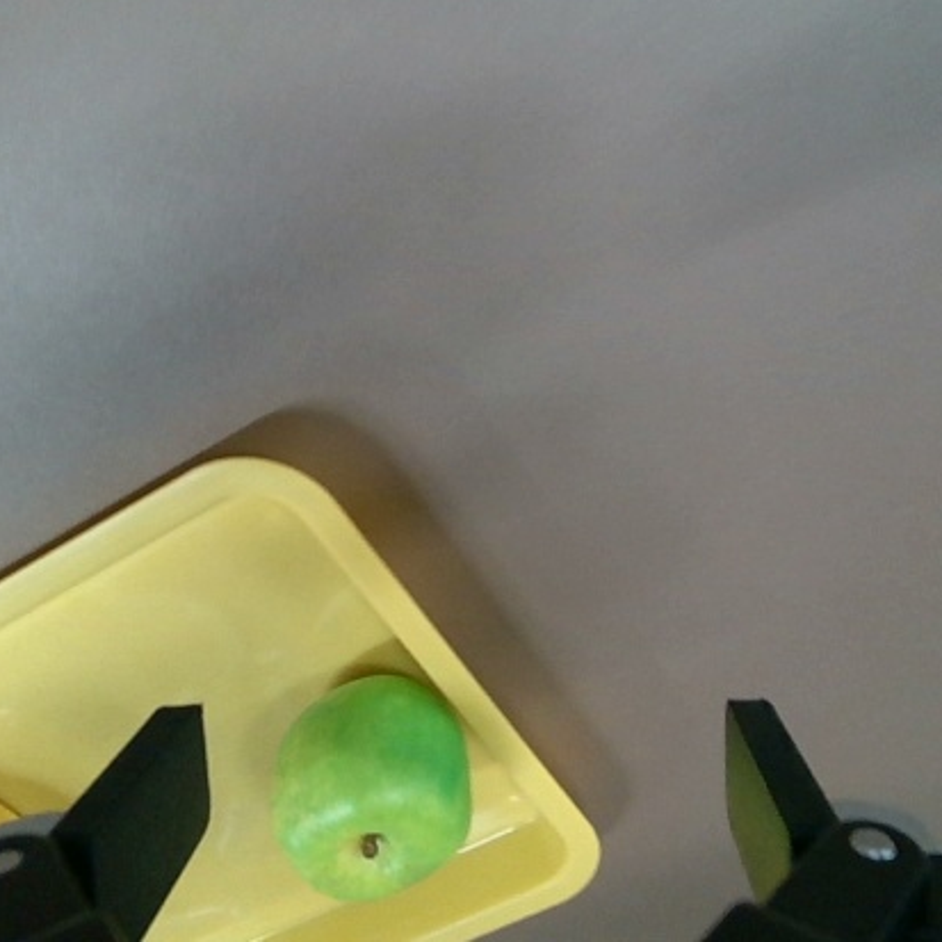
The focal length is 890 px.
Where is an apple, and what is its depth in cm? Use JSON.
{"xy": [370, 804], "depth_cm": 32.7}
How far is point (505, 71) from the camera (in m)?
0.289
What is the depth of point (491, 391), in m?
0.335
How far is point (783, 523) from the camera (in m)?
0.361
